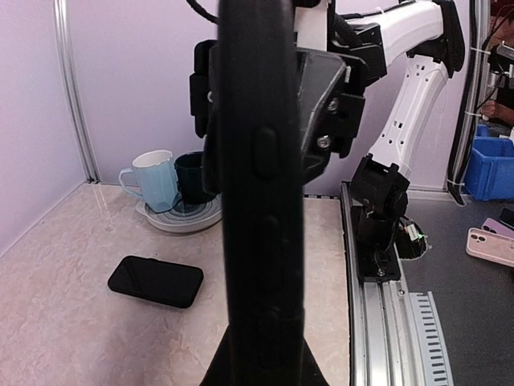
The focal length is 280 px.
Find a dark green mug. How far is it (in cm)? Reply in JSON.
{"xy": [185, 168], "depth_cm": 54.1}
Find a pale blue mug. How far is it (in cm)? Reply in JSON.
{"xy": [152, 168], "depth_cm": 49.7}
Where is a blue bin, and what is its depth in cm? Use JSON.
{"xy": [490, 176], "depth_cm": 49.0}
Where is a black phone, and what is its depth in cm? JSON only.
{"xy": [166, 283], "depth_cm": 40.0}
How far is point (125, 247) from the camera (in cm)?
48.7
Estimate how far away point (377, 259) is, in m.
0.41
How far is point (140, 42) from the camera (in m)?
0.57
